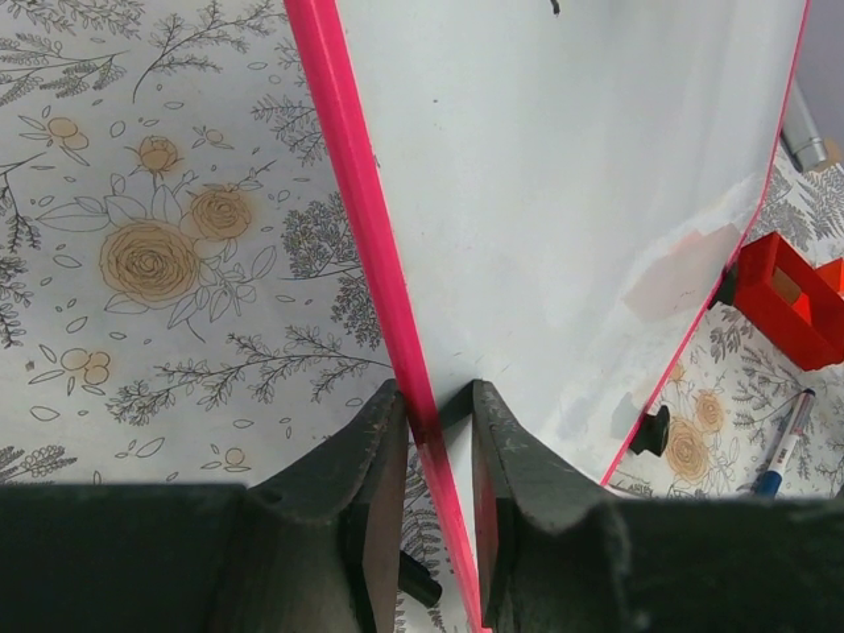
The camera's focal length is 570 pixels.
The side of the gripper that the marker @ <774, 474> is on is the right.
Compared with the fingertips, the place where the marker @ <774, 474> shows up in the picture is lower.
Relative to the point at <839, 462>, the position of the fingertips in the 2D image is higher.
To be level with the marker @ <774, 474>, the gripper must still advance 8.8 cm.
